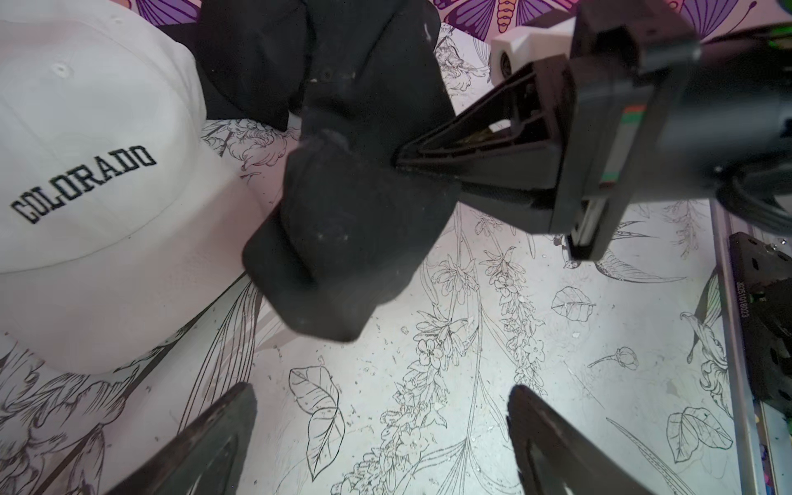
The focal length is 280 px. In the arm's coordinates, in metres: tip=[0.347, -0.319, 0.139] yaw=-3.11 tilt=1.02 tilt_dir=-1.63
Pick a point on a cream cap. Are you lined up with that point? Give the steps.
Cream cap: pixel (85, 170)
Spot straight below the gripper: (358, 411)
Offset right in the image ≈ -0.181 m
Offset up in the image ≈ 0.122 m
Image right, in the arm's axes = (cos(yaw), sin(yaw)) = (cos(-3.11), sin(-3.11)) = (-1.000, -0.032)
Image up, in the arm's axes = (-sin(yaw), cos(yaw)) = (0.032, -1.000)
Move = offset right × image right + offset up × image up = -0.181 × (-1.000, -0.032) + 0.122 × (0.032, -1.000) = (0.185, -0.116) m
Goal = tip + move = (0.347, -0.319) + (0.185, -0.116) = (0.532, -0.435) m
Length of the move = √(0.185² + (-0.116)²) = 0.218 m
Lined up (within 0.02 m)? 0.218 ≥ 0.02, so no
